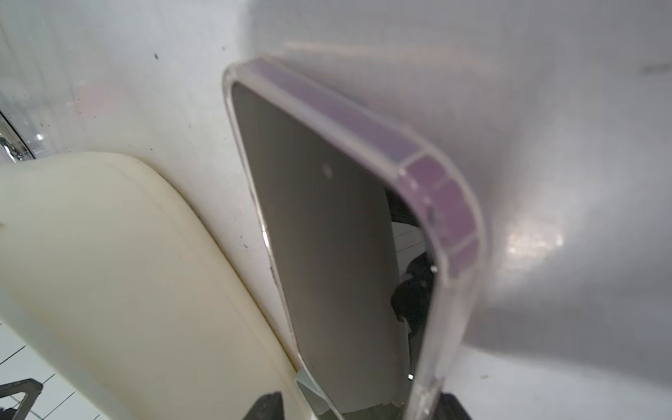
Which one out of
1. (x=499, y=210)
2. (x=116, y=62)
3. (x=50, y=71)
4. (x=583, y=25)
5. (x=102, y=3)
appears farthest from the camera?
(x=50, y=71)

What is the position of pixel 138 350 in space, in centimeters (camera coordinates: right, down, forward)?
(-8.1, 5.4, 13.8)

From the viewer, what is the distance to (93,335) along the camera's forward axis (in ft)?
0.42

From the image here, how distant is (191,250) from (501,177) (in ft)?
0.49

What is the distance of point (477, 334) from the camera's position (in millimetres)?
89

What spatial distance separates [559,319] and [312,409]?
201mm

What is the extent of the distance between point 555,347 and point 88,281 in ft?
0.52

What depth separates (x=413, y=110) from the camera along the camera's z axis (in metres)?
0.07

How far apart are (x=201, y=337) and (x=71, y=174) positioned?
0.09m

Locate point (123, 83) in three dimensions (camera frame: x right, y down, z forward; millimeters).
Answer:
(-93, -51, 153)

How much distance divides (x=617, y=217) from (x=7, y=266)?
175 millimetres

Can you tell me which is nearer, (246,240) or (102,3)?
(102,3)

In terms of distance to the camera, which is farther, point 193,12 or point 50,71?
point 50,71

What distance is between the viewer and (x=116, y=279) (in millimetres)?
139

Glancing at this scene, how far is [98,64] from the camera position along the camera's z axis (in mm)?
159

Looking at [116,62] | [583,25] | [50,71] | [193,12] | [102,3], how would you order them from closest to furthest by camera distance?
[583,25] < [193,12] < [102,3] < [116,62] < [50,71]

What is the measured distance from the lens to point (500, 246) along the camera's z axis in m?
0.07

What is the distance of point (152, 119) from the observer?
0.503 ft

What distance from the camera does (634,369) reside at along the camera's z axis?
2.48 inches

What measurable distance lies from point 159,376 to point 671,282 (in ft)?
0.56

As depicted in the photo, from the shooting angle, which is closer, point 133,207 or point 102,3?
point 102,3

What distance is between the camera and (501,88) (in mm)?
52

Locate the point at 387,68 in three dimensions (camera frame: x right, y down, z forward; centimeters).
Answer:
(1.0, -2.5, 6.3)
